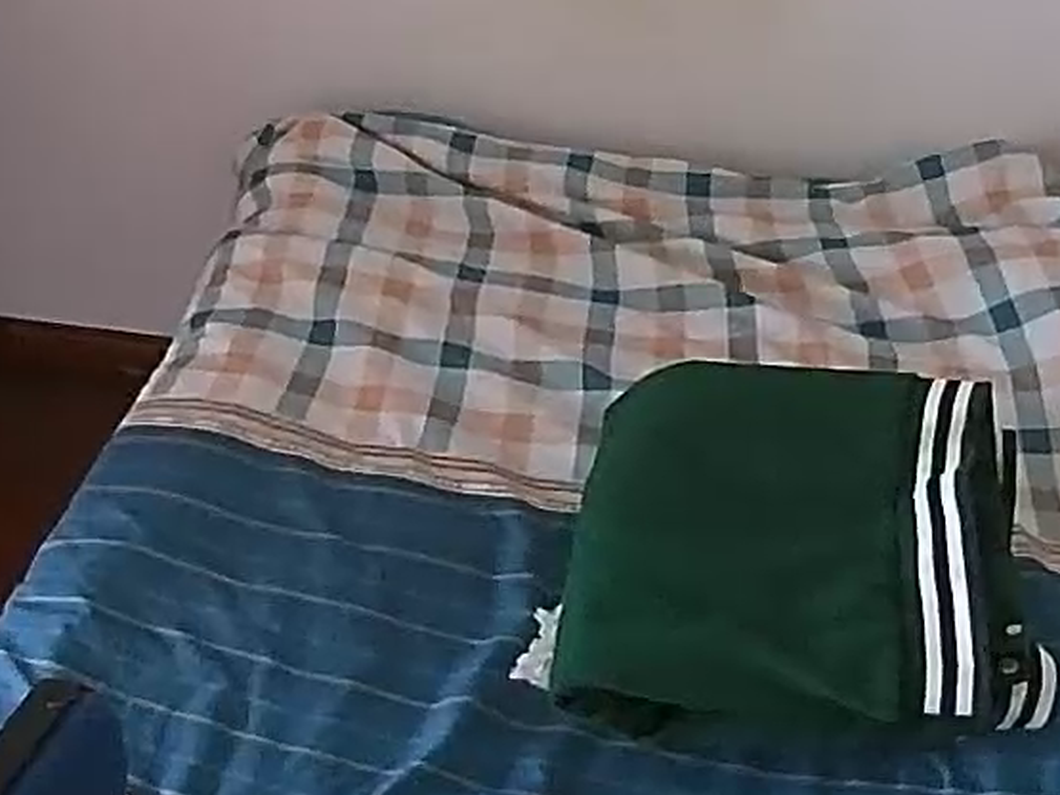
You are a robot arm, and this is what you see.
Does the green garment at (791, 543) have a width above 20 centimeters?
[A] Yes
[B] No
A
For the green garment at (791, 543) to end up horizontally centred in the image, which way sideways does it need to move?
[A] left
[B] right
A
